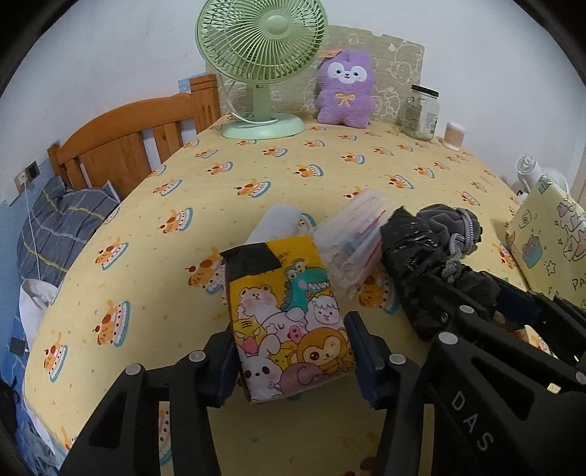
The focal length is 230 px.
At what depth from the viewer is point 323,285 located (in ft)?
0.333

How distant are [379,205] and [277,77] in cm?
29.8

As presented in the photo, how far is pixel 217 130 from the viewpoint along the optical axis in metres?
0.425

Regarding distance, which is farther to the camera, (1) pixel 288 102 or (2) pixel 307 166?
(1) pixel 288 102

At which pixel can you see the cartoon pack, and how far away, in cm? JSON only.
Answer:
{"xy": [289, 315], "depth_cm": 9.3}

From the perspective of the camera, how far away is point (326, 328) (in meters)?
0.092

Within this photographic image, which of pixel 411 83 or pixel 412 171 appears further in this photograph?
pixel 411 83

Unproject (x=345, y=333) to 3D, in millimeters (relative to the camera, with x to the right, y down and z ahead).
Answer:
(22, 33, 92)

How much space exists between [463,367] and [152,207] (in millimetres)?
281

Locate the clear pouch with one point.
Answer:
(353, 240)

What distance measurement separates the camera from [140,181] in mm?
649

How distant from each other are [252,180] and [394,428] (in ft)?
0.838

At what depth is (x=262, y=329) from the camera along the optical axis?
0.090 metres

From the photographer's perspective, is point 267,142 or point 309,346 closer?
point 309,346

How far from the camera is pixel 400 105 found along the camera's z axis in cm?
47.5

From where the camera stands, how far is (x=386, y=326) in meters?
0.125

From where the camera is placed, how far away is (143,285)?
0.141m

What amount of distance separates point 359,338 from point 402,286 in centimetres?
6.1

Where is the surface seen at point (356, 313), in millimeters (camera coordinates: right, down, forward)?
(30, 28, 104)
